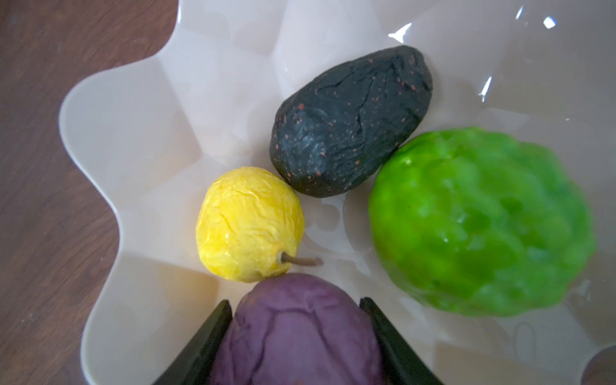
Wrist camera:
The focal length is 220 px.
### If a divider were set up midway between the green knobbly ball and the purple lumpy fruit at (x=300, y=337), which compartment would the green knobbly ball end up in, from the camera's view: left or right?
right

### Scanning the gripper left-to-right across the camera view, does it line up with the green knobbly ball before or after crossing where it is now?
after

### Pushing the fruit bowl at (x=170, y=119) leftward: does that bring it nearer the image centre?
no

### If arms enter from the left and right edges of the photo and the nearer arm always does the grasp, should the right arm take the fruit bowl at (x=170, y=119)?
no

